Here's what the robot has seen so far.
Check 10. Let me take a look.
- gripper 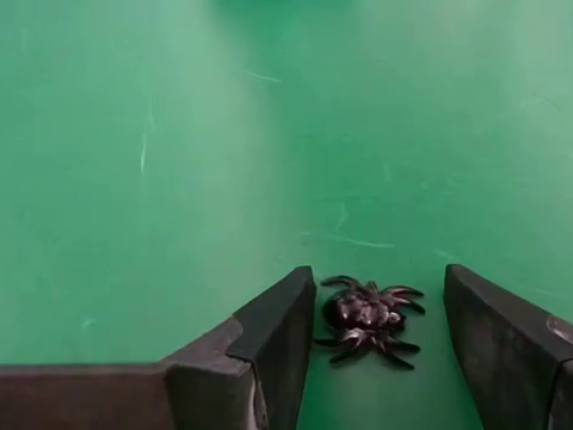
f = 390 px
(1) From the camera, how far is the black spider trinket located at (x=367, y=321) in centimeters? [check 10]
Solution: 10.2 cm
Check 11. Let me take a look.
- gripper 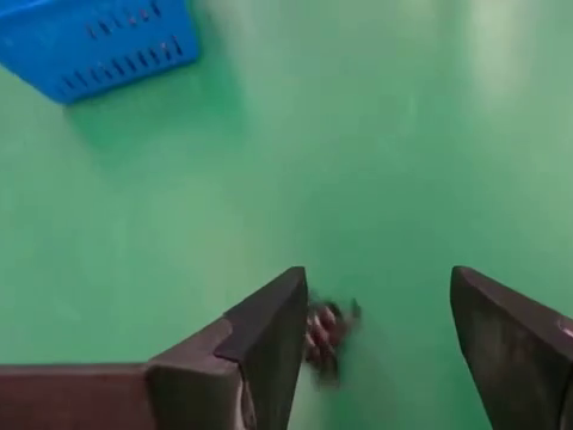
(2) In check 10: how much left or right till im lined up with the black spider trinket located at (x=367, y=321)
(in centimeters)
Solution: left: 0.4 cm
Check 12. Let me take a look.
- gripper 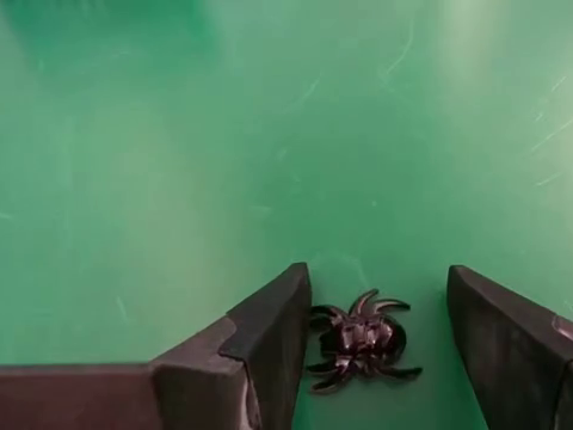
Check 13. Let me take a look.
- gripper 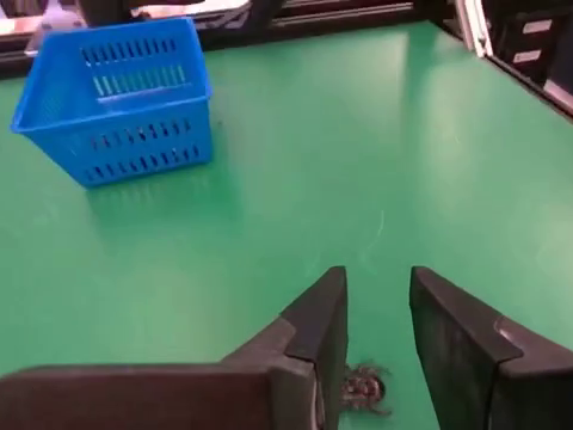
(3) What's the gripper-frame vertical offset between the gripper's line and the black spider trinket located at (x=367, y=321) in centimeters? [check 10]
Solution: down: 0.5 cm
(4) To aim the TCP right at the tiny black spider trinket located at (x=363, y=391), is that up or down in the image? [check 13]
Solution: down
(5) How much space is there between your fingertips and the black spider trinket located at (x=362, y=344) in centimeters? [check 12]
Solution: 1.7 cm
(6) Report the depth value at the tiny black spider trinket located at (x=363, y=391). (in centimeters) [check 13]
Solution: 17.6 cm
